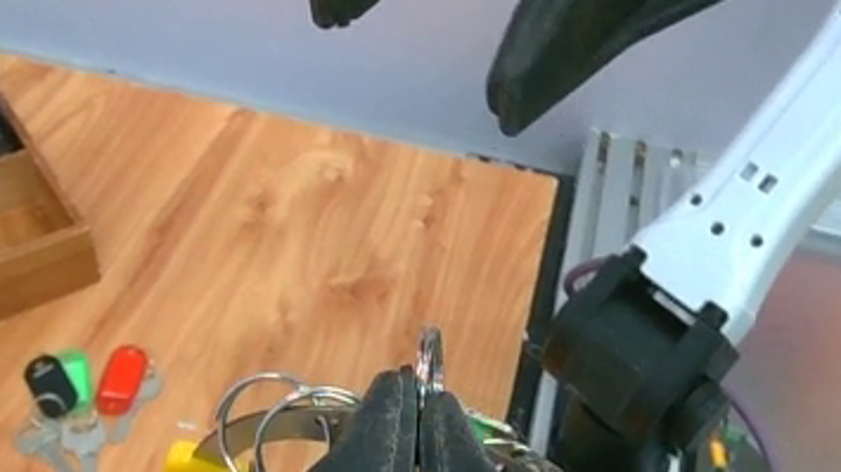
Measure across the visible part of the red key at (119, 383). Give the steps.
Real size ≈ 4.3 cm
Edge pixels: (108, 413), (134, 347)
Apparent size = √((134 - 108)² + (413 - 347)²) = 71 px
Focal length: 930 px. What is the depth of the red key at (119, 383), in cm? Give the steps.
Depth = focal length · real size / apparent size = 930 · 4.3 / 71 = 56.3 cm
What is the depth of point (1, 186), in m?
0.608
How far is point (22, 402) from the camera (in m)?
0.536
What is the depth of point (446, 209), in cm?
68.1
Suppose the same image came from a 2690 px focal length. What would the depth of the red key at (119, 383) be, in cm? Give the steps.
Depth = focal length · real size / apparent size = 2690 · 4.3 / 71 = 162.9 cm
